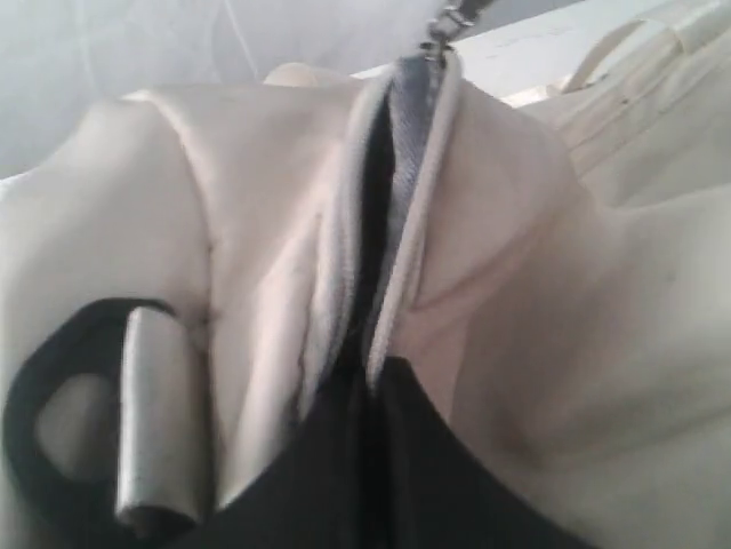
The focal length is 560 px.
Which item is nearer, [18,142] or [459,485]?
[459,485]

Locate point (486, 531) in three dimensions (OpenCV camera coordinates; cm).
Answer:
(1.3, 3.1, 6.2)

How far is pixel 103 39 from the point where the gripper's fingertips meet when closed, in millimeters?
473

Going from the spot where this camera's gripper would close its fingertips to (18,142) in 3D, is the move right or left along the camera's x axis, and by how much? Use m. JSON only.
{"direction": "left", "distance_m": 0.316}

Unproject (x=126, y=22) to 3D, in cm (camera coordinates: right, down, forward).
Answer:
(-20.0, -19.0, 47.7)

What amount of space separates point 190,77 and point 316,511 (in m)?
0.53

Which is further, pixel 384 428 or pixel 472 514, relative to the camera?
pixel 384 428

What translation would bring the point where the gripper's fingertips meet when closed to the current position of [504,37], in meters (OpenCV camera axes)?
(0.138, -0.242, 0.442)

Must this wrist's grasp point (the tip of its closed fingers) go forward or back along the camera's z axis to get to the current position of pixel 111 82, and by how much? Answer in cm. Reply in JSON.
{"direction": "forward", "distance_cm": 39.0}

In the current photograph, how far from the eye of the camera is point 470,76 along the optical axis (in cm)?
52.1

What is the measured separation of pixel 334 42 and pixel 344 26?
0.72 inches

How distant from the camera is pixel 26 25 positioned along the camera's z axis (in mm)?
452

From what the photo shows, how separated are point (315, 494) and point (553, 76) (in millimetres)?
501

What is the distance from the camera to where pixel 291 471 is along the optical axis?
0.248ft

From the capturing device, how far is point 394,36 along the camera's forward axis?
1.890ft

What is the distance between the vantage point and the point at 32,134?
0.52 meters

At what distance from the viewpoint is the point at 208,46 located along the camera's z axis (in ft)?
1.69

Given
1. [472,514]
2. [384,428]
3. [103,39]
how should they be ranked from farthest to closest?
[103,39] → [384,428] → [472,514]

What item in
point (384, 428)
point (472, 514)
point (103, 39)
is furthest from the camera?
point (103, 39)

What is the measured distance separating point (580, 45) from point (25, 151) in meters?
0.53

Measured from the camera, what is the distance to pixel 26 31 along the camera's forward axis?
1.492 feet

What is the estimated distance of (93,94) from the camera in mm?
511

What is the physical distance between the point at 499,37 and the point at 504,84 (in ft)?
0.28

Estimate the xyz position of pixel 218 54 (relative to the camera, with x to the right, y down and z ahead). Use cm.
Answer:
(-13.5, -18.1, 52.5)

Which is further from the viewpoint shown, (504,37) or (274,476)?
(504,37)

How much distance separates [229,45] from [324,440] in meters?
0.50

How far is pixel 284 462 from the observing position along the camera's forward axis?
0.257 feet
